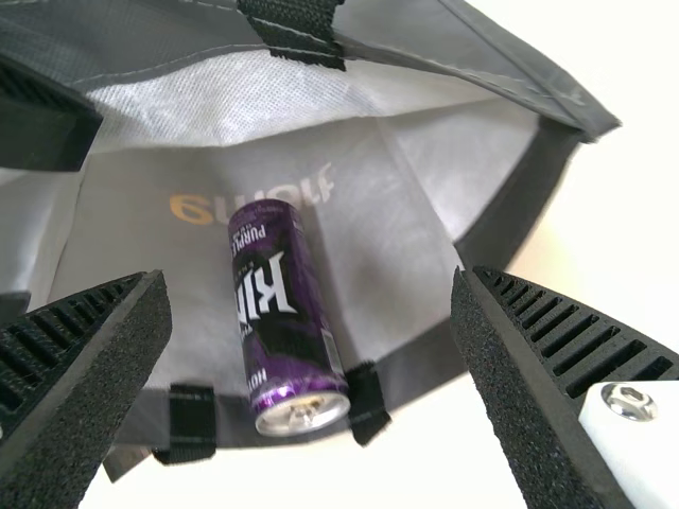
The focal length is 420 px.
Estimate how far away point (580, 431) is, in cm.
6.1
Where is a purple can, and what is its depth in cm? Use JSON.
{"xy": [284, 318], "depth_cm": 23.9}
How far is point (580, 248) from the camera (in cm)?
32.8
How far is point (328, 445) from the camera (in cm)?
27.5
